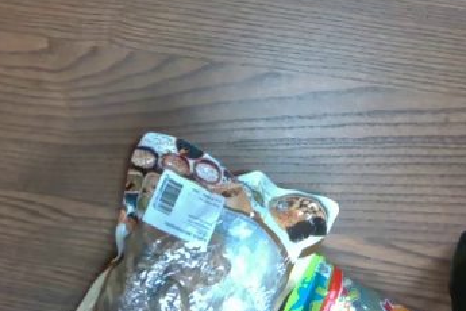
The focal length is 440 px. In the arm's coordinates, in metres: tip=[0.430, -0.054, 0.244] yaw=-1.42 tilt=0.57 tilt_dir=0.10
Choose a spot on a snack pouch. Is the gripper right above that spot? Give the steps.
Snack pouch: at (222, 233)
Where the gripper would land: (203, 181)
Gap right in the picture ≈ 0.013 m
Gap up in the picture ≈ -0.035 m
Picture right, in the arm's axes = (cos(yaw), sin(yaw)) = (cos(-1.42), sin(-1.42)) = (0.150, -0.989)
Picture up, in the arm's axes = (-sin(yaw), cos(yaw)) = (0.989, 0.150)
Move = gap right × picture right + gap up × picture up = 0.013 × (0.150, -0.989) + (-0.035) × (0.989, 0.150) = (-0.033, -0.018) m
New position = tip + move = (0.430, -0.054) + (-0.033, -0.018) = (0.397, -0.072) m
Length of the move = √((-0.033)² + (-0.018)²) = 0.038 m
Lined up (within 0.02 m)? 0.038 ≥ 0.02, so no
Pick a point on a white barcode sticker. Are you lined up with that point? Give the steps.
White barcode sticker: at (183, 211)
Where the gripper would land: (203, 181)
Gap right in the picture ≈ -0.014 m
Gap up in the picture ≈ -0.021 m
Picture right, in the arm's axes = (cos(yaw), sin(yaw)) = (cos(-1.42), sin(-1.42)) = (0.150, -0.989)
Picture up, in the arm's axes = (-sin(yaw), cos(yaw)) = (0.989, 0.150)
Move = gap right × picture right + gap up × picture up = -0.014 × (0.150, -0.989) + (-0.021) × (0.989, 0.150) = (-0.023, 0.011) m
New position = tip + move = (0.430, -0.054) + (-0.023, 0.011) = (0.407, -0.043) m
Length of the move = √((-0.023)² + 0.011²) = 0.025 m
Lined up (within 0.02 m)? 0.025 ≥ 0.02, so no
